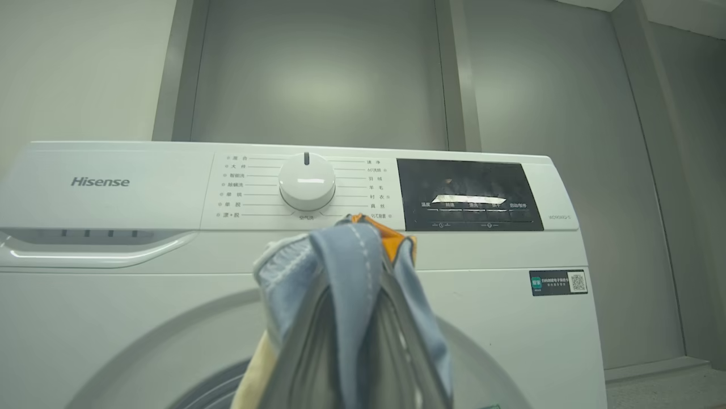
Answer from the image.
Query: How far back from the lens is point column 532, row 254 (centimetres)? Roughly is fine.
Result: 28 cm
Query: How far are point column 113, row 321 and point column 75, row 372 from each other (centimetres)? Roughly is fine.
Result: 5 cm
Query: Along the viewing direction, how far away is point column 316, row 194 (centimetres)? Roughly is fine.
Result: 24 cm
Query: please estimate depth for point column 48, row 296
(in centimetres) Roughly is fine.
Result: 20 cm
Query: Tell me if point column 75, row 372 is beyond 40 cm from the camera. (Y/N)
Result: N
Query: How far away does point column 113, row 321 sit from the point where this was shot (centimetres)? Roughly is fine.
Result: 21 cm
